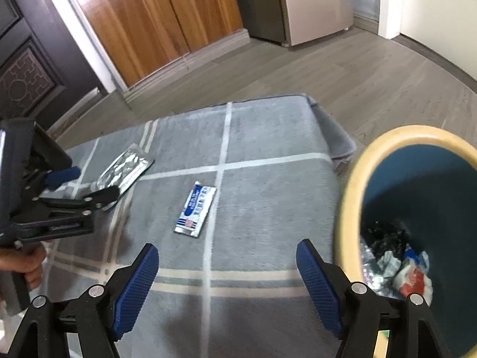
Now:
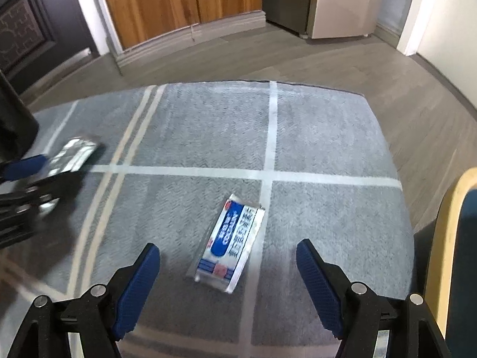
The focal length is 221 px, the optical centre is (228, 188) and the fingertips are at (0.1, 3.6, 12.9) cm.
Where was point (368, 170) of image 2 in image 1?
[293, 150]
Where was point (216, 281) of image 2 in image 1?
[187, 229]
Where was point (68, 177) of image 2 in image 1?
[112, 191]
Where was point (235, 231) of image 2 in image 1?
[197, 201]
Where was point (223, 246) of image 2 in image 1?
[191, 210]
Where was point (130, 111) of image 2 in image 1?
[137, 141]
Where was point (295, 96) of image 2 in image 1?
[244, 110]
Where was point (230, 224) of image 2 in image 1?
[195, 197]
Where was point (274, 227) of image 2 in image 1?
[223, 197]
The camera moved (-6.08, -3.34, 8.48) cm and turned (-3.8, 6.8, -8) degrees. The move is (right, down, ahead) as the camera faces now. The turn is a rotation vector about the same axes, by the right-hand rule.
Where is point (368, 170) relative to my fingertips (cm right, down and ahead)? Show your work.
Same point in image 1: (293, 150)
Lens distortion: too large to triangulate
Depth ~ 14.7 cm
Right of the camera ~ 10.9 cm
Down from the camera ~ -1.4 cm
From the fingertips = (right, down, depth) - fingertips = (10.9, -1.4, 14.7) - (0.1, 3.6, 12.9) = (10.8, -5.0, 1.8) cm
Between the fingers? no
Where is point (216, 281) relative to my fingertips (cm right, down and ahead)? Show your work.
Same point in image 1: (187, 229)
Lens distortion: small
Without the rotation = (187, 229) rotated by (3.8, -6.8, 8) degrees = (155, 207)
Shift in y = 207 - 281 = -74 px
Pixels from centre = 207 - 188 = 19 px
Depth = (focal length * move down - pixels from centre * move ahead) / shift = (221 * (-3.34) - 19 * 8.48) / (-74) = (-738.14 - 161.12) / (-74) = -899.26 / (-74) = 12.2 cm
Right of the camera ~ -0.7 cm
Down from the camera ~ 5.4 cm
From the fingertips = (right, down, depth) - fingertips = (-0.7, 5.4, 12.2) - (0.1, 3.6, 12.9) = (-0.8, 1.8, -0.7) cm
Between the fingers? maybe
